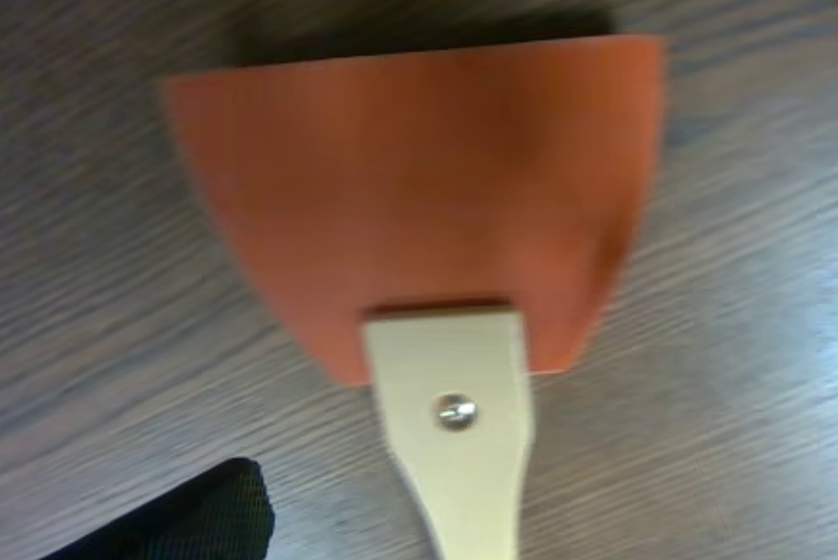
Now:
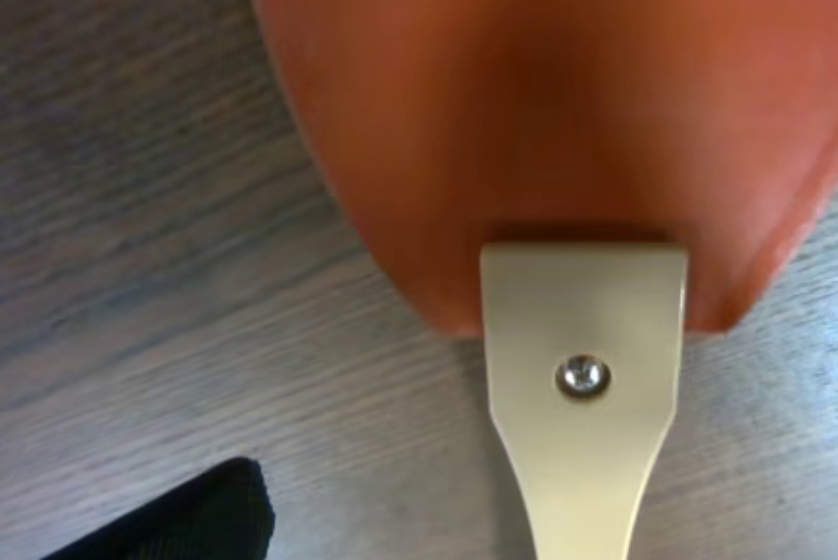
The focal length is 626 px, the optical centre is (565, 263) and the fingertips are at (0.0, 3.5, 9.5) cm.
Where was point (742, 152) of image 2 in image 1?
[548, 237]
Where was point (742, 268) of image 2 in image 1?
[568, 321]
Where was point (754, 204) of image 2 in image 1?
[569, 273]
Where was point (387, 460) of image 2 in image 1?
[328, 484]
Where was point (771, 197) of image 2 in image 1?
[581, 266]
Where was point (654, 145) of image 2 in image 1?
[481, 237]
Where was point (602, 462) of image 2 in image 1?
[481, 477]
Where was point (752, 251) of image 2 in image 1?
[572, 307]
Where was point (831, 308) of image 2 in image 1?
[662, 344]
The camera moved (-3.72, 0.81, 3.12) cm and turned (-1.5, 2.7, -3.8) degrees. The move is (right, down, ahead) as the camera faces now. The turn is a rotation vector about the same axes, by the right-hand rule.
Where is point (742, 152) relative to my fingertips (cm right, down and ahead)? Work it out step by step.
In image 1: (548, 237)
Lens distortion: small
Without the rotation = (548, 237) rotated by (1.5, -2.7, 3.8) degrees = (521, 218)
Shift in x = 521 − 742 = -221 px
Pixels from centre = 521 − 565 = -44 px
Depth = (focal length × move right − pixels from centre × move ahead) / shift = (626 × (-3.72) − (-44) × 3.12) / (-221) = (-2328.72 − (-137.28)) / (-221) = -2191.44 / (-221) = 9.9 cm
Right of the camera = (x − centre x) × depth / focal length = (742 − 565) × 9.9 / 626 = 2.8 cm
Down from the camera = (y − centre y) × depth / focal length = (152 − 263) × 9.9 / 626 = -1.8 cm
From the fingertips = (right, down, depth) − fingertips = (2.8, -1.8, 9.9) − (0.0, 3.5, 9.5) = (2.8, -5.3, 0.4) cm
Between the fingers? no
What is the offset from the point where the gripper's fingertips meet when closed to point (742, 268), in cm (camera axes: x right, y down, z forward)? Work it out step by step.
In image 1: (568, 321)
Lens distortion: small
Without the rotation = (568, 321) rotated by (1.5, -2.7, 3.8) degrees = (535, 304)
Shift in x = 535 − 742 = -207 px
Pixels from centre = 535 − 565 = -30 px
Depth = (focal length × move right − pixels from centre × move ahead) / shift = (626 × (-3.72) − (-30) × 3.12) / (-207) = (-2328.72 − (-93.6)) / (-207) = -2235.12 / (-207) = 10.8 cm
Right of the camera = (x − centre x) × depth / focal length = (742 − 565) × 10.8 / 626 = 3.1 cm
Down from the camera = (y − centre y) × depth / focal length = (268 − 263) × 10.8 / 626 = 0.1 cm
From the fingertips = (right, down, depth) − fingertips = (3.1, 0.1, 10.8) − (0.0, 3.5, 9.5) = (3.1, -3.4, 1.3) cm
Between the fingers? no
